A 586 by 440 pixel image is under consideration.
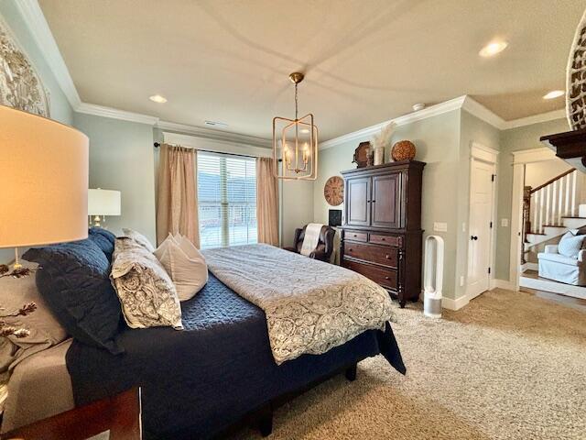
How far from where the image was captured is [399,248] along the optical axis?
3.20 meters

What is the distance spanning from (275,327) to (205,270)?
774mm

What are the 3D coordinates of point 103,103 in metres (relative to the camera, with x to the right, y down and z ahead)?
(-2.38, -1.46, 3.05)

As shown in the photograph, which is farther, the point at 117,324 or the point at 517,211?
the point at 517,211

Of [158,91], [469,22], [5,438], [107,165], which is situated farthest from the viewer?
[107,165]

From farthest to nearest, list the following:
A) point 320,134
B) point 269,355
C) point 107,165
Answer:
point 320,134
point 107,165
point 269,355

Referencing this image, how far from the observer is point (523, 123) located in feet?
11.6

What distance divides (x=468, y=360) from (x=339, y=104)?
304cm

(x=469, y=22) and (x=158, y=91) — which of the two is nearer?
(x=469, y=22)

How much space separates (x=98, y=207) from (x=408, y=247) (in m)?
3.73

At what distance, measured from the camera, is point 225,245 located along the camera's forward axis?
439cm

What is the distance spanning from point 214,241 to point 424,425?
367 cm

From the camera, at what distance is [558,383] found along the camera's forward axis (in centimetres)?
184

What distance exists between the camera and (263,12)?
5.37 ft

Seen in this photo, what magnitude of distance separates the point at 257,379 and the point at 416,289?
2730 mm

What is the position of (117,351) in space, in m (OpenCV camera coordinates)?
(-0.76, 0.57, 1.05)

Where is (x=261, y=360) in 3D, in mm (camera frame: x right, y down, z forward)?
(-175, 780, 1348)

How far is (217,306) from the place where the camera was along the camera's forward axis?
4.95 feet

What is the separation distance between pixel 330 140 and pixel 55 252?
4552 millimetres

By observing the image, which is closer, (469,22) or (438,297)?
(469,22)

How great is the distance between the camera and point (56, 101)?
2334 mm

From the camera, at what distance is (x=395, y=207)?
3295mm

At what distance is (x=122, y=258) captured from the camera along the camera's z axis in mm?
1325
